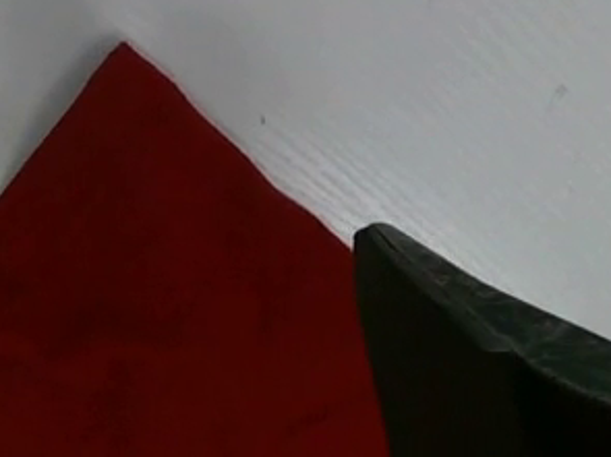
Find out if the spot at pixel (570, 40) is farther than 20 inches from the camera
no
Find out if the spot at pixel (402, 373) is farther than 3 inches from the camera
yes
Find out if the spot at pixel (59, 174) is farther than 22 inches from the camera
no
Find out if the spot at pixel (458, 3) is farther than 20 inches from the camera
no
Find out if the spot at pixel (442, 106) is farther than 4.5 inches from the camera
yes
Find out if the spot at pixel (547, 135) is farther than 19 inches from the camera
no
